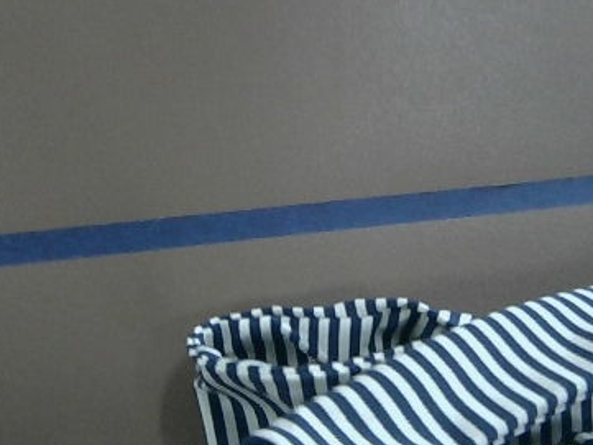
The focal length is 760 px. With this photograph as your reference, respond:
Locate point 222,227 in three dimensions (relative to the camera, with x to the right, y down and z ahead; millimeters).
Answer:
(-23, 1, 239)

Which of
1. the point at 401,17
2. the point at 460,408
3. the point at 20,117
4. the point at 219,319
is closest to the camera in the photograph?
the point at 460,408

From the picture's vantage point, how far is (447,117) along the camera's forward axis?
0.847ft

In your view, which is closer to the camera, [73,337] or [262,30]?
[73,337]

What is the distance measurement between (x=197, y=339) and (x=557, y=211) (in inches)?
4.94

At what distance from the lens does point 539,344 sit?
21.4 centimetres

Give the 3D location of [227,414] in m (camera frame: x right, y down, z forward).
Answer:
(-0.019, 0.054, 0.216)

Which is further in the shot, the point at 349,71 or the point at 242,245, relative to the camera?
the point at 349,71

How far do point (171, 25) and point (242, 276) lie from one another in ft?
0.295

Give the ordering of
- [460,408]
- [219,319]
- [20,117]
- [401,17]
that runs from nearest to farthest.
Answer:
[460,408] → [219,319] → [20,117] → [401,17]

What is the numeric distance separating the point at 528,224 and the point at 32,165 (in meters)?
0.159

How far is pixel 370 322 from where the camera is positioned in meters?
0.217

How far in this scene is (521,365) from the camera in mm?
209

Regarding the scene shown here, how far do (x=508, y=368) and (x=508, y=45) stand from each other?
0.121 m

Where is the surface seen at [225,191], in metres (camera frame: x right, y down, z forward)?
(-0.022, -0.010, 0.242)

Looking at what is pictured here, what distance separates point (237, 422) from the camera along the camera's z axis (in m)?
0.216

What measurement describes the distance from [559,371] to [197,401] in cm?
10.2

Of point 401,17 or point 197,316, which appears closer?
point 197,316

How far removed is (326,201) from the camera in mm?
245

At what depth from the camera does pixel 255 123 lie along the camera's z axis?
25.0 centimetres

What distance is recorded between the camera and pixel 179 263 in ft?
0.769

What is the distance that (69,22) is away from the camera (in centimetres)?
25.4

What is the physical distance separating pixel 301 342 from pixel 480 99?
0.353 ft
